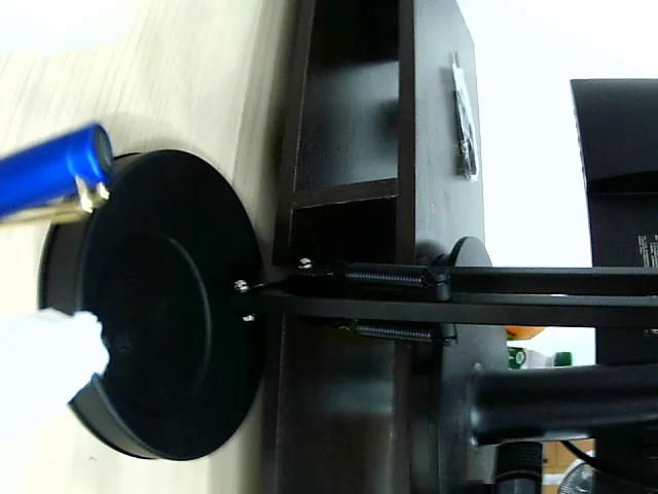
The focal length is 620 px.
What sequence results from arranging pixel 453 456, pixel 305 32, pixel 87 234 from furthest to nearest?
pixel 305 32
pixel 453 456
pixel 87 234

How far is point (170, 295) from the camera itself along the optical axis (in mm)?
299

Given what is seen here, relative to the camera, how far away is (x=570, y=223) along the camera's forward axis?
1118mm

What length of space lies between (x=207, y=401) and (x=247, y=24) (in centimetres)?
26.3

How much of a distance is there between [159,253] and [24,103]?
10.8 cm

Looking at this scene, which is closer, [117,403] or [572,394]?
[117,403]

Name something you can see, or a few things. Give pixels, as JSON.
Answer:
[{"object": "pen", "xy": [51, 170]}]

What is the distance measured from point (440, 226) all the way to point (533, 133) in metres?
0.739

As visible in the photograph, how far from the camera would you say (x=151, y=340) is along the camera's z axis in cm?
28.1

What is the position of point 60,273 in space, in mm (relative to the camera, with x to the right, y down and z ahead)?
(-125, 5, 229)

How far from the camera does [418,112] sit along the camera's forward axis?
1.114ft

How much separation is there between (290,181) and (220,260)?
73 millimetres

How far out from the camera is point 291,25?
1.524 feet

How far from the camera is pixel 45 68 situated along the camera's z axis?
23.8 centimetres

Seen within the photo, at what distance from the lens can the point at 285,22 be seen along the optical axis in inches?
17.97

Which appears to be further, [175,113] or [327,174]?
[327,174]

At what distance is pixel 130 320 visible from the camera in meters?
0.268

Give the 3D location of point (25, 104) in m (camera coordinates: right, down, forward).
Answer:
(-0.150, -0.071, 0.228)
